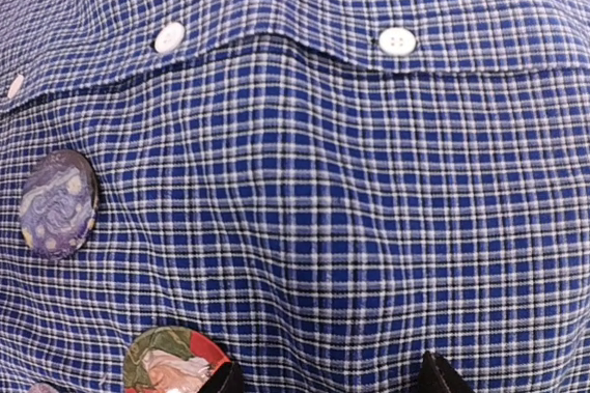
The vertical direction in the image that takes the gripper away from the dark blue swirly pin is down.
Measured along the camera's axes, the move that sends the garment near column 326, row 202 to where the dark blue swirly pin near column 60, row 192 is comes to 0.101 metres left, 0.003 metres up and 0.011 metres forward.
